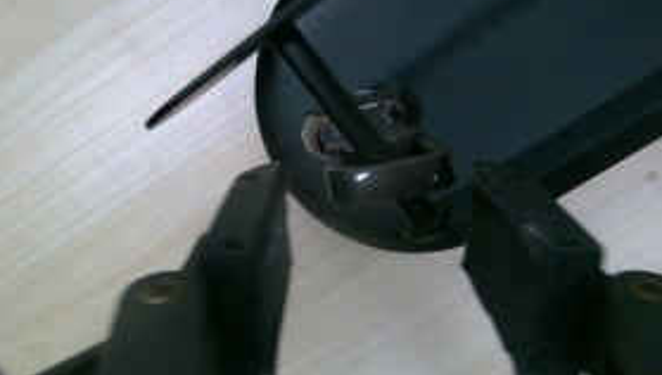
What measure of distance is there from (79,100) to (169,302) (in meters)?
0.230

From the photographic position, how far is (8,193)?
0.905 feet

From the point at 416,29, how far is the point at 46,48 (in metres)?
0.186

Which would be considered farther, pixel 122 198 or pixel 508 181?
pixel 122 198

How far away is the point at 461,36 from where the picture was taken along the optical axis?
250 mm

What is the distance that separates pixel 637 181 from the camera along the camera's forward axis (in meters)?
0.269

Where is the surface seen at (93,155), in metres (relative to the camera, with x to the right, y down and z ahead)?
(-0.125, -0.017, 0.270)

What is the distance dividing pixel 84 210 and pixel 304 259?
0.122 meters

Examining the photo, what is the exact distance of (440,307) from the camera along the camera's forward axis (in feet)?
0.950

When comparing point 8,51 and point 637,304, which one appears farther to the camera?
point 8,51

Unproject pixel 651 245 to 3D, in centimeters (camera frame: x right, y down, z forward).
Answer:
(17.3, 3.1, 27.8)

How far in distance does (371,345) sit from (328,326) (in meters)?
0.027

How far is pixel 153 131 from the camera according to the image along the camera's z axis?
0.266 m

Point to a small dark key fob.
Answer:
(385, 153)

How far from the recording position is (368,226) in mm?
257

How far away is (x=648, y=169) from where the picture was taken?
267mm

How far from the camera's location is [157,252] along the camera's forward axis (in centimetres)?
28.4

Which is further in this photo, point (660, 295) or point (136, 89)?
point (136, 89)
